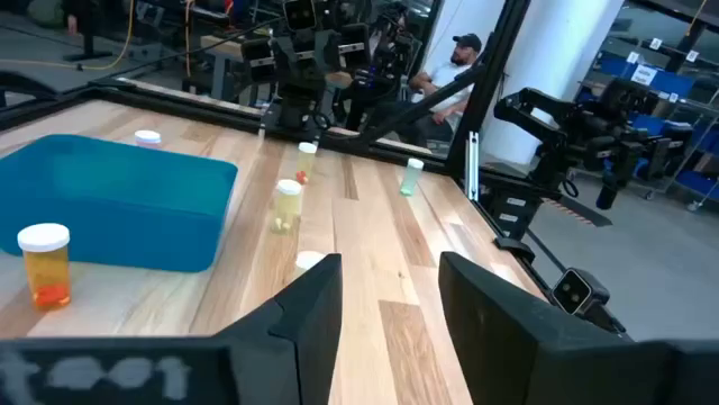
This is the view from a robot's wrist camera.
left or right the round cap @ x=43, y=237 ... left
TCP to the round cap @ x=43, y=237 along tool axis ... 12.9 cm
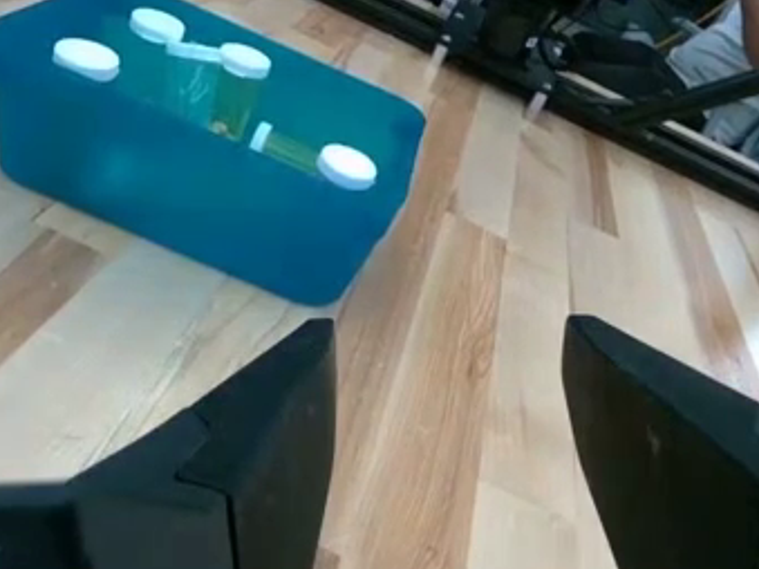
left or right the bottle @ x=245, y=61 ... left
TCP to the bottle @ x=245, y=61 along tool axis ... 28.5 cm
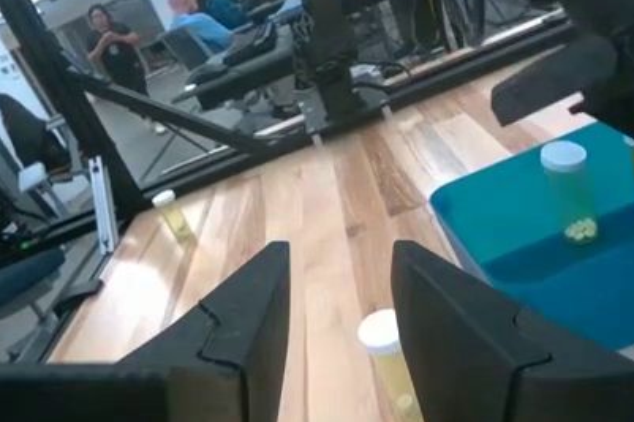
left or right the yellowish bottle @ x=377, y=329 ... right
TCP to the yellowish bottle @ x=377, y=329 along tool axis ... 12.2 cm
